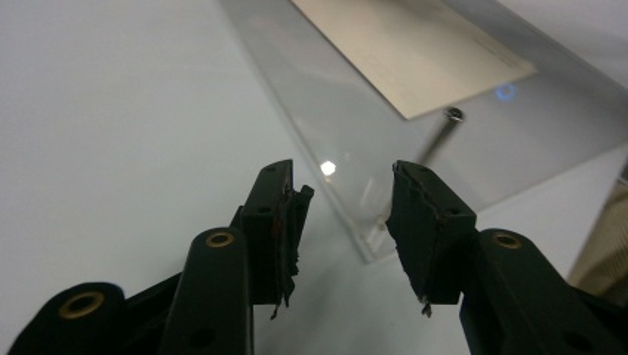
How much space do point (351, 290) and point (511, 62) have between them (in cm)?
23.3

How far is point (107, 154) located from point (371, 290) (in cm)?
13.6

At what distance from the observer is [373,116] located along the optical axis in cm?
19.2

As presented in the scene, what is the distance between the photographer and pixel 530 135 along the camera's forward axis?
7.94 inches

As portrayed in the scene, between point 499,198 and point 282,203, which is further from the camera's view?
point 499,198

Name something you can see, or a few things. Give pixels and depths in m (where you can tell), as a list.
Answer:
- dark screw [453, 114]
- paper [413, 51]: 0.242 m

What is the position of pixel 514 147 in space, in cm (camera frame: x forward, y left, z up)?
(19.3, -12.2, 1.8)

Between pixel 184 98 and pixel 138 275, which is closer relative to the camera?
pixel 138 275

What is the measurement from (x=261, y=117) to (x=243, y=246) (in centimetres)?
12.2

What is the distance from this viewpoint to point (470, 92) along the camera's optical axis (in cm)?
22.0

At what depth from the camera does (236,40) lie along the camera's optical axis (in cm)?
22.0

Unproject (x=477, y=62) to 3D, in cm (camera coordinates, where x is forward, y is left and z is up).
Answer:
(24.5, -12.7, 8.8)

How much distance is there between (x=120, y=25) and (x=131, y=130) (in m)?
0.10

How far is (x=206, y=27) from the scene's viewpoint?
0.23 meters

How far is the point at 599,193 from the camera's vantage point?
17.8cm

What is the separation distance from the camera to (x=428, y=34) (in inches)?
10.26

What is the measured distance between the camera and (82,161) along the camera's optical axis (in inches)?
5.83

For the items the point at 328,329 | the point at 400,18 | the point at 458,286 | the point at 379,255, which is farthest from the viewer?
the point at 400,18
